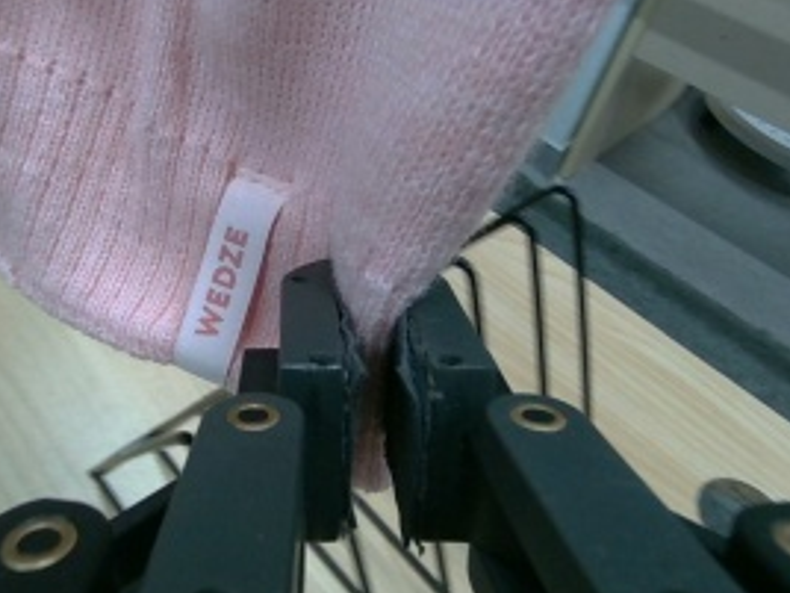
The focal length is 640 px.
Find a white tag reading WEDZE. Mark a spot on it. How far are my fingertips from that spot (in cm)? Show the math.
Where the fingertips would meet: pixel (355, 311), depth ≈ 11.2 cm
White tag reading WEDZE: pixel (231, 266), depth ≈ 12.7 cm
Ahead = object depth - fingertip depth = 12.7 - 11.2 = 1.5 cm
Right of the fingertips ≈ -2.3 cm
Down from the fingertips ≈ -0.8 cm
Distance = sqrt(ahead^2 + right^2 + down^2) = sqrt(1.5^2 + (-2.3)^2 + (-0.8)^2) = 2.9 cm
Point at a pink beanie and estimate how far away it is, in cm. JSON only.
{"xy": [84, 69], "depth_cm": 12.5}
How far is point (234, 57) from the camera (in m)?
0.110
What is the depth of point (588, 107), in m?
1.364
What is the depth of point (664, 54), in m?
1.221
